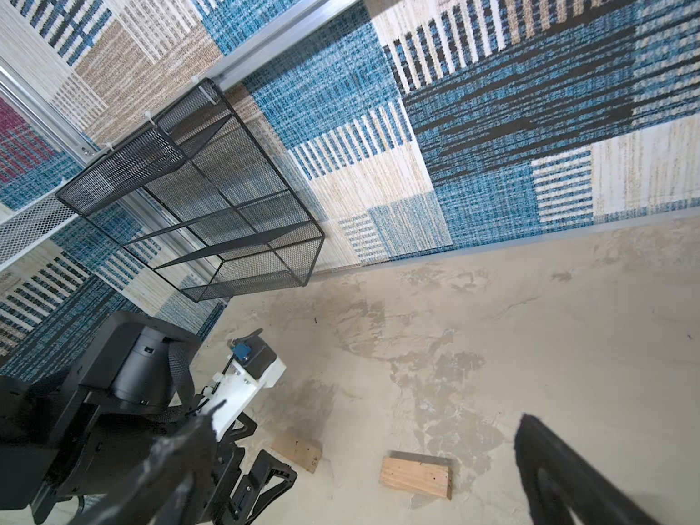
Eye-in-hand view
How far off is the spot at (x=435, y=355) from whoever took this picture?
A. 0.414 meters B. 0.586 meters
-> A
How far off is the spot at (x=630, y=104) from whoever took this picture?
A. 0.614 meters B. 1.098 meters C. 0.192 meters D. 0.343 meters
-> D
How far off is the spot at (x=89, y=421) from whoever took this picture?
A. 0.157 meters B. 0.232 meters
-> B
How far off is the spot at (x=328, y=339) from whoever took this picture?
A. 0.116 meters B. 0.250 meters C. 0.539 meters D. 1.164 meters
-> C
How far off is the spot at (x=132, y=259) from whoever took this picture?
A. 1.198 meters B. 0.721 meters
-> B
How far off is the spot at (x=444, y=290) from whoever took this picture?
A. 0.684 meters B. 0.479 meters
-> B
